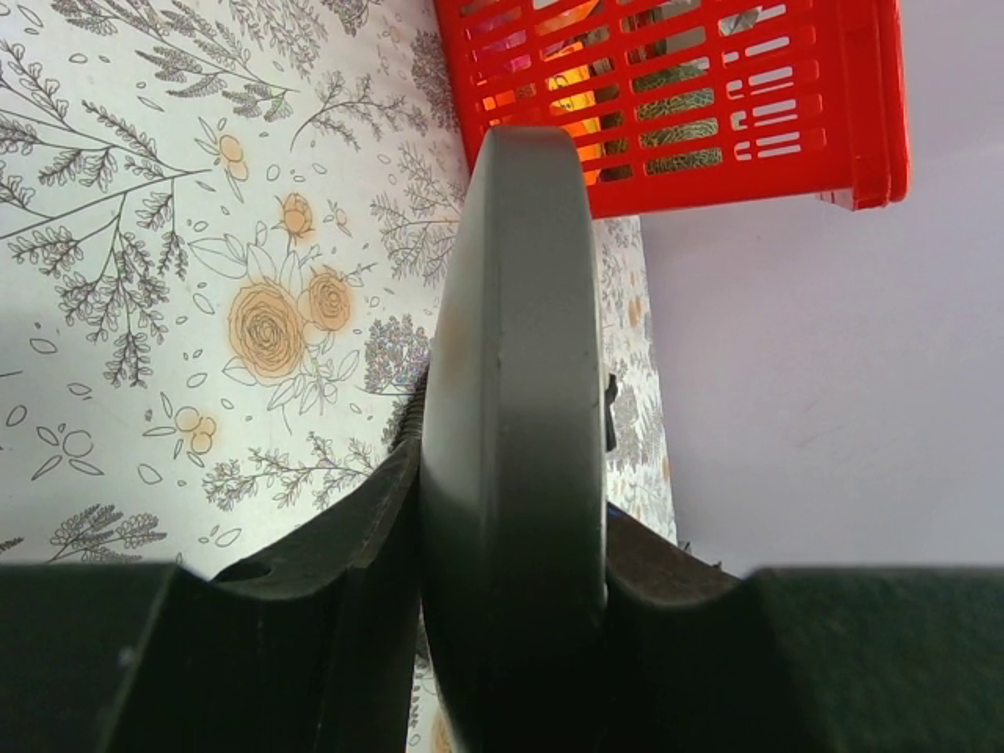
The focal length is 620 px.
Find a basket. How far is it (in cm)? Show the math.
Location: (687, 105)
Opposite edges: (457, 109), (904, 109)
Apparent span = 904 - 457 = 447 px
Physical span ≈ 25.2 cm
Depth = focal length · physical span / apparent span = 620 · 25.2 / 447 = 35.0 cm
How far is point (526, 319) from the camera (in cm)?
7.7
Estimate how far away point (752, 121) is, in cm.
31.9
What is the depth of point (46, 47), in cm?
18.0
